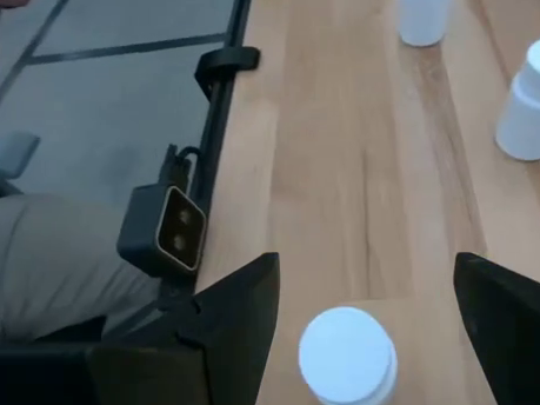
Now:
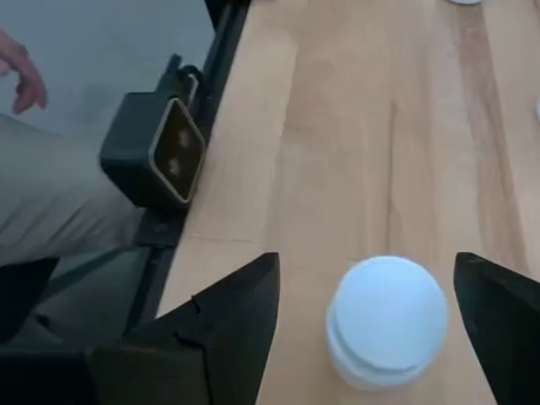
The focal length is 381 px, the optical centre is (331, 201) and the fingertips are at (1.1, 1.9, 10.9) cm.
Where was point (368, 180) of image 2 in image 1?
[347, 226]
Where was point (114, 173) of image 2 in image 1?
[130, 257]
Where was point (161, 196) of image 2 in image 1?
[171, 268]
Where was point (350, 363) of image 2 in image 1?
[322, 398]
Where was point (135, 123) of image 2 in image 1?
[142, 214]
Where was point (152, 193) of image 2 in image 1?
[163, 266]
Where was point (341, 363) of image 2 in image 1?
[319, 399]
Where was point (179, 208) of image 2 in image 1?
[188, 275]
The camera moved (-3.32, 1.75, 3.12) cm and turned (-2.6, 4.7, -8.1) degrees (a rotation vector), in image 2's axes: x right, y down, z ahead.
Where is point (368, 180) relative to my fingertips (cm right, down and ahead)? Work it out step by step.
Match in image 1: (347, 226)
Lens distortion: small
Without the rotation = (347, 226) rotated by (2.6, -4.7, 8.1) degrees = (313, 209)
Shift in x = 313 - 368 = -55 px
Pixels from centre = 313 - 331 = -18 px
Depth = (focal length × move right - pixels from centre × move ahead) / shift = (381 × (-3.32) - (-18) × 3.12) / (-55) = (-1264.92 - (-56.16)) / (-55) = -1208.76 / (-55) = 22.0 cm
Right of the camera = (x - centre x) × depth / focal length = (368 - 331) × 22.0 / 381 = 2.1 cm
Down from the camera = (y - centre y) × depth / focal length = (180 - 201) × 22.0 / 381 = -1.2 cm
Offset = (right, down, depth) - fingertips = (2.1, -1.2, 22.0) - (1.1, 1.9, 10.9) = (1.0, -3.1, 11.1) cm
Between the fingers? no
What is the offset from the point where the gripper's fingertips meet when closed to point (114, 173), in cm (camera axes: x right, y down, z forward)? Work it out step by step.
Match in image 1: (130, 257)
Lens distortion: small
Without the rotation = (130, 257) rotated by (2.6, -4.7, 8.1) degrees = (84, 209)
Shift in y = 209 - 173 = 36 px
Pixels from centre = 209 - 201 = 8 px
Depth = (focal length × move down - pixels from centre × move ahead) / shift = (381 × 1.75 - 8 × 3.12) / 36 = (666.75 - 24.96) / 36 = 641.79 / 36 = 17.8 cm
Right of the camera = (x - centre x) × depth / focal length = (114 - 331) × 17.8 / 381 = -10.1 cm
Down from the camera = (y - centre y) × depth / focal length = (173 - 201) × 17.8 / 381 = -1.3 cm
Offset = (right, down, depth) - fingertips = (-10.1, -1.3, 17.8) - (1.1, 1.9, 10.9) = (-11.2, -3.2, 6.9) cm
Between the fingers? no
